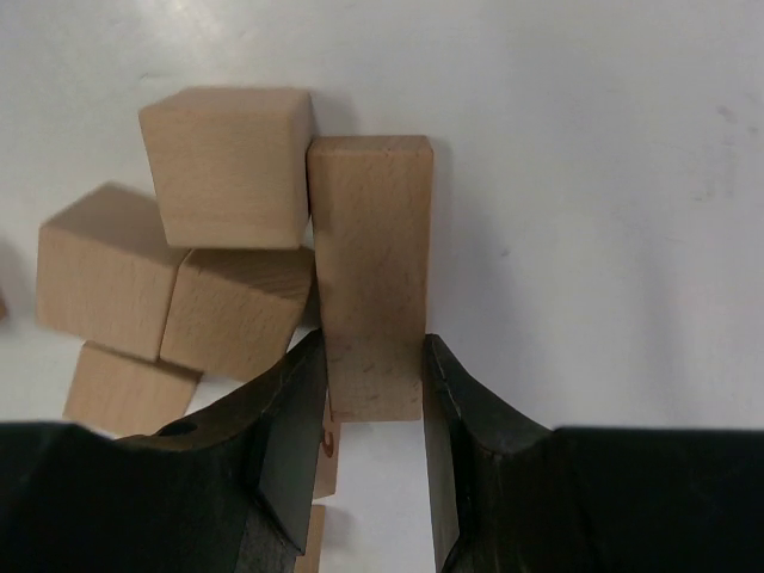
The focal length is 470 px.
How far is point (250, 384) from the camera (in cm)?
9.9
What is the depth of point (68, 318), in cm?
11.6
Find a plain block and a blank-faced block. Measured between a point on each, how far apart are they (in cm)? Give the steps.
Plain block: pixel (123, 394), depth ≈ 12.5 cm
Blank-faced block: pixel (227, 148), depth ≈ 9.4 cm
Gap across the image ≈ 6.9 cm
Depth gap = 12.5 - 9.4 = 3.1 cm
Straight-line distance = √(gap across the image² + depth gap²) = √(6.9² + 3.1²) = 7.6 cm
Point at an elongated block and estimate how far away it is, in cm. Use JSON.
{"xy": [370, 182], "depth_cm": 11.0}
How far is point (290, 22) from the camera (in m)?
0.105
